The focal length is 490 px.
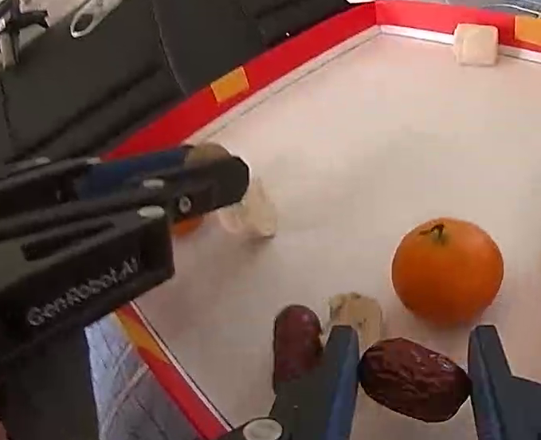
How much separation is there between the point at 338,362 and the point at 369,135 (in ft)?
0.537

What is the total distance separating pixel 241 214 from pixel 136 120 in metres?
0.872

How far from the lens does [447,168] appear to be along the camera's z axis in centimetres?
20.3

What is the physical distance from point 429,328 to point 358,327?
24mm

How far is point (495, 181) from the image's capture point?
18.7cm

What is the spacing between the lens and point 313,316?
0.156m

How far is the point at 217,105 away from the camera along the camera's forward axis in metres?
0.300

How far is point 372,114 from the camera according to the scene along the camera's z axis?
257 mm

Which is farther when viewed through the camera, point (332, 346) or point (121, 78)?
point (121, 78)

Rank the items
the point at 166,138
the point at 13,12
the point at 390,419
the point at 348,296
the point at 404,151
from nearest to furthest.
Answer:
the point at 390,419 → the point at 348,296 → the point at 404,151 → the point at 166,138 → the point at 13,12

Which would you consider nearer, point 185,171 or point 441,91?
point 185,171

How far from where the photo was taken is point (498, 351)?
95mm

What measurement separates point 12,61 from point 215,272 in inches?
39.57

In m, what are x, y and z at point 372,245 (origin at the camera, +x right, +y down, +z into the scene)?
(0.039, 0.010, 0.186)

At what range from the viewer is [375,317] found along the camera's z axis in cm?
14.8

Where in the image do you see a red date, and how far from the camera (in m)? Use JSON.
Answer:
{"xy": [413, 389], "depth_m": 0.104}

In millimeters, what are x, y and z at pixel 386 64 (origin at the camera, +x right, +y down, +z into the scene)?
(70, -99, 296)

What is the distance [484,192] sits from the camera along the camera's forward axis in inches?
7.27
